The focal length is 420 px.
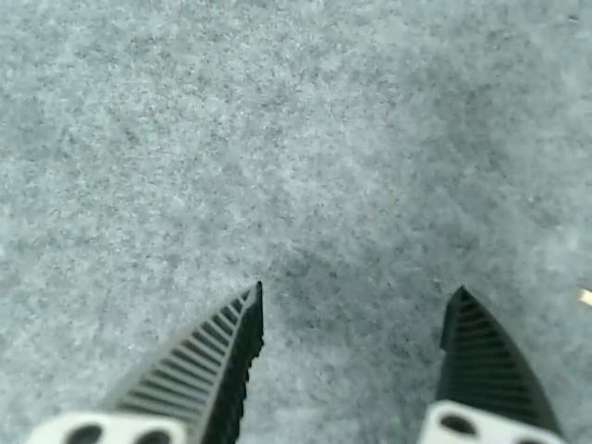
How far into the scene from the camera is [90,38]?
0.154 m

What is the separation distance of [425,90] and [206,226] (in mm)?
94

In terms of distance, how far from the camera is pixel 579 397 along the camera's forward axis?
0.144 meters

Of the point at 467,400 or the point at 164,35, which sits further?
the point at 164,35

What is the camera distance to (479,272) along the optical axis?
0.486 ft

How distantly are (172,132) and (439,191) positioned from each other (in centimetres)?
9.9

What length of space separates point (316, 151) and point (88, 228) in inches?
3.38

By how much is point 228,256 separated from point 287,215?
1.00 inches

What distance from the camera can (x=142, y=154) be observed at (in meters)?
0.151

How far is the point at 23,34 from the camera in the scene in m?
0.154

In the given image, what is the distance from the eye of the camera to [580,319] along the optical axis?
14.7 cm

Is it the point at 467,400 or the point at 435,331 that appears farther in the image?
the point at 435,331

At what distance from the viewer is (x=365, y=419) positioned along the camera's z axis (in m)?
0.143

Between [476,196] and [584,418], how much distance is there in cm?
8.5

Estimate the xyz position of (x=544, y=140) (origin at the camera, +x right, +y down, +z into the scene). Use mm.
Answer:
(91, -30, 153)

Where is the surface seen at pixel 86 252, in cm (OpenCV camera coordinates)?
(-7.3, 1.0, 14.8)

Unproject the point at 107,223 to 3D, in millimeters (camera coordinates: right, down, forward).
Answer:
(-66, 0, 149)

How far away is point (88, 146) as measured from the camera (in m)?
0.151

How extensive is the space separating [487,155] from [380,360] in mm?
82

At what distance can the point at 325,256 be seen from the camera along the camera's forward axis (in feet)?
0.486
